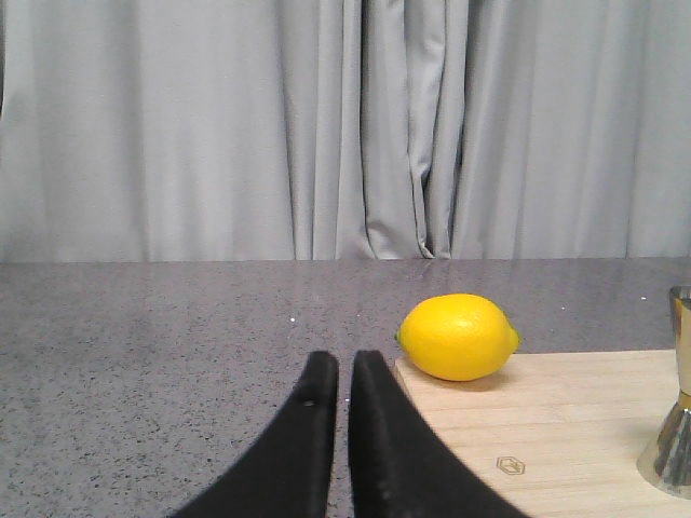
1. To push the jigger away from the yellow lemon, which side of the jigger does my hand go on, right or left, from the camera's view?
left
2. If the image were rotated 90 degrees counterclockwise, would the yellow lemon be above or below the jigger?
below
